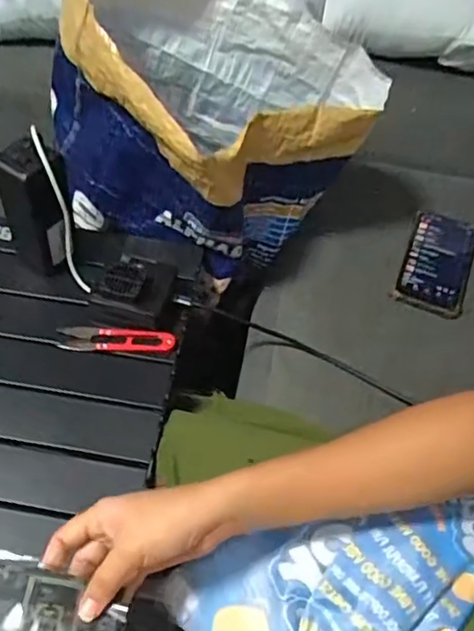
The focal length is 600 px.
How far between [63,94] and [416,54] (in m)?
0.624

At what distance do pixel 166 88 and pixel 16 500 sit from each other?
1.782 feet

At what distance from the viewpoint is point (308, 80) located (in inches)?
29.36

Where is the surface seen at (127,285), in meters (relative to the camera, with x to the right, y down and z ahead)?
(-0.111, -0.027, 0.598)

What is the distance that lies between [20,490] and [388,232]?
1.820ft

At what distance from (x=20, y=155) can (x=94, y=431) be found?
10.42 inches

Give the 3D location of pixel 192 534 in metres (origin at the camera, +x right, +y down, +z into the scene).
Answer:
(-0.030, 0.148, 0.384)

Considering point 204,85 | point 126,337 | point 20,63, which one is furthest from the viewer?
point 20,63

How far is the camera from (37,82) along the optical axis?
0.971 m

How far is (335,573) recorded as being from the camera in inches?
16.91

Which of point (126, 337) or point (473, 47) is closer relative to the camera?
point (126, 337)

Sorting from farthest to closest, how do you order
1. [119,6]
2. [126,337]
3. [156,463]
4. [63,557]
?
1. [119,6]
2. [126,337]
3. [156,463]
4. [63,557]

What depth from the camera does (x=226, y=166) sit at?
56.1 cm

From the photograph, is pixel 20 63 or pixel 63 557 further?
pixel 20 63

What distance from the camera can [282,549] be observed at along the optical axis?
0.453 m

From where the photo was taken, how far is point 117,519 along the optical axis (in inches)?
15.35

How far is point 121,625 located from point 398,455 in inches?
8.65

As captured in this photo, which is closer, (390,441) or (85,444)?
(390,441)

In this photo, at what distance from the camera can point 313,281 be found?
0.725 metres

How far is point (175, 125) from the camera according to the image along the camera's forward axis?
1.806 feet

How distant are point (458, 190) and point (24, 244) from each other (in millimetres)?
645

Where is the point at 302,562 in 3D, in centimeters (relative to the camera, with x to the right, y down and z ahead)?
(4.9, 18.9, 43.9)

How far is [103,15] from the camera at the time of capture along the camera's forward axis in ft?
2.350
